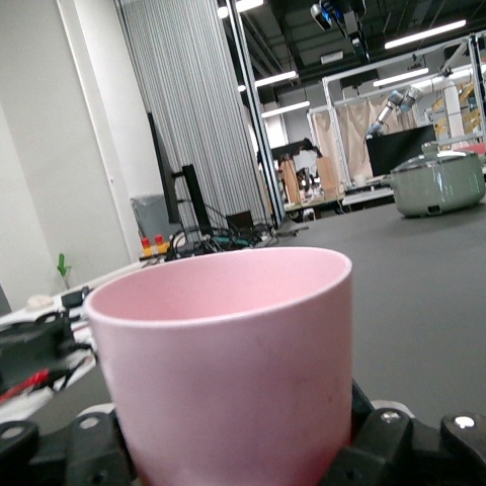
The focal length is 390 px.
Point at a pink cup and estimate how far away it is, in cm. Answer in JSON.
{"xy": [225, 348], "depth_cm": 7.8}
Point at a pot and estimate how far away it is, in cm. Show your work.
Position in the image: (435, 182)
Opposite edges: (393, 188), (482, 167)
Size in the image = √((482 - 393)² + (188 - 167)²) = 91 px
Actual size ≈ 24.3 cm
Distance from the camera = focal length × actual size / size in the image = 390 × 24.3 / 91 = 104.1 cm
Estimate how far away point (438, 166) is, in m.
1.036
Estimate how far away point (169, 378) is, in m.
0.081
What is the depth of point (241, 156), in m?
2.917
